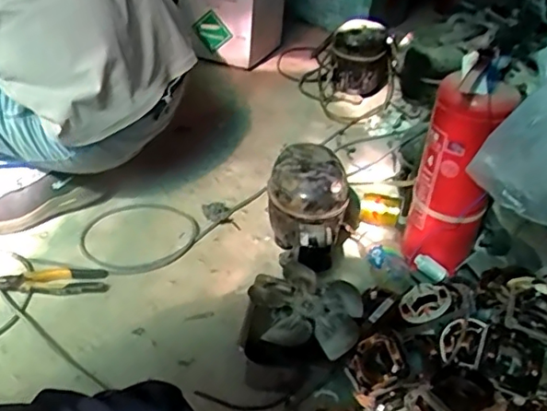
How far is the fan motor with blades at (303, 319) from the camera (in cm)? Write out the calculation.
Edges: (246, 316), (362, 316)
Real size ≈ 18.7 cm
Apparent size = 362 − 246 = 116 px
Focal length ≈ 590 px
Depth = focal length × real size ÷ apparent size = 590 × 18.7 ÷ 116 = 95.1 cm
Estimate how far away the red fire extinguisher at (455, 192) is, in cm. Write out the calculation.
Edges: (497, 84), (436, 277)
Real size ≈ 34.7 cm
Apparent size = √((497 − 436)² + (277 − 84)²) = 202 px
Depth = focal length × real size ÷ apparent size = 590 × 34.7 ÷ 202 = 101.4 cm
